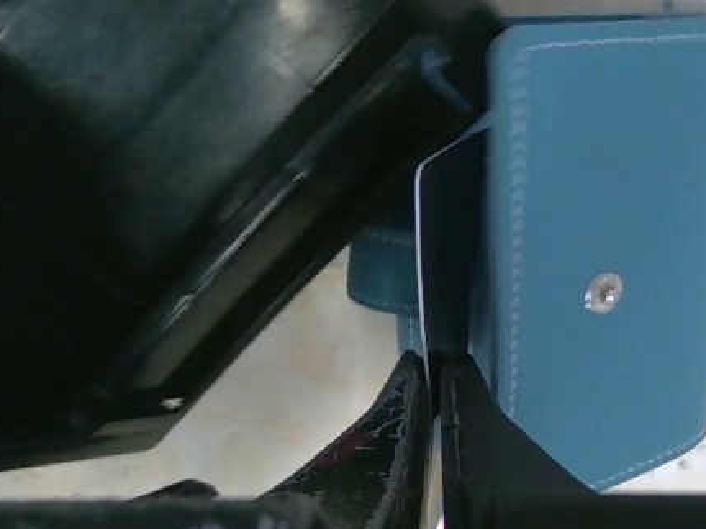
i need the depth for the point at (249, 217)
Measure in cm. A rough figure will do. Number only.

17

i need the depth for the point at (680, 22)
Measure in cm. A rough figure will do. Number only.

13

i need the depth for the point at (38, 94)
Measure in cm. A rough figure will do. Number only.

17

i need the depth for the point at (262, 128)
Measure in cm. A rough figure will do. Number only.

17

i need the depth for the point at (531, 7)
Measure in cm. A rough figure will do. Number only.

16

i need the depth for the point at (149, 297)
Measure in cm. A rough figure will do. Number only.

18

